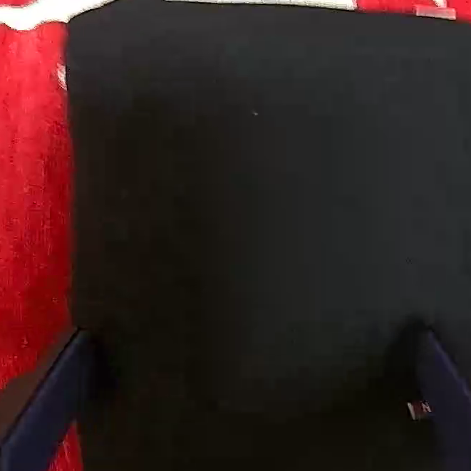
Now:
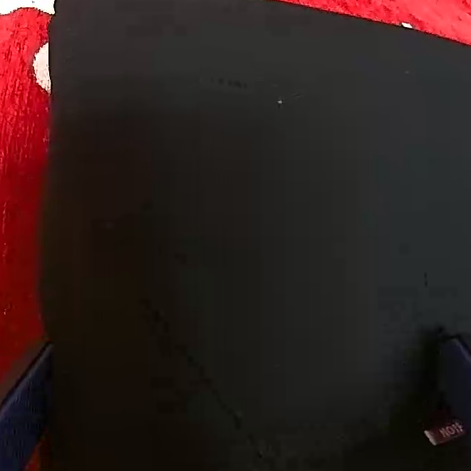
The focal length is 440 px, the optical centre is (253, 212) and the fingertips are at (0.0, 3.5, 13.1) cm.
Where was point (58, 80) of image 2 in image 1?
[74, 100]
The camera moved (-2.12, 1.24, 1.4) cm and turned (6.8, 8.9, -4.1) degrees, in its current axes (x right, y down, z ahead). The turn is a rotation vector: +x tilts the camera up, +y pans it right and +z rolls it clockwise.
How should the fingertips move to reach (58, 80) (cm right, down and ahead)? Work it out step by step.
In image 1: (74, 100)
Lens distortion: too large to triangulate
Depth ~ 12.5 cm
Right of the camera ~ -6.1 cm
Down from the camera ~ -4.2 cm
Offset = (right, down, depth) - fingertips = (-6.1, -4.2, 12.5) - (0.0, 3.5, 13.1) = (-6.1, -7.7, -0.6) cm
Is that point where the fingertips would close? no
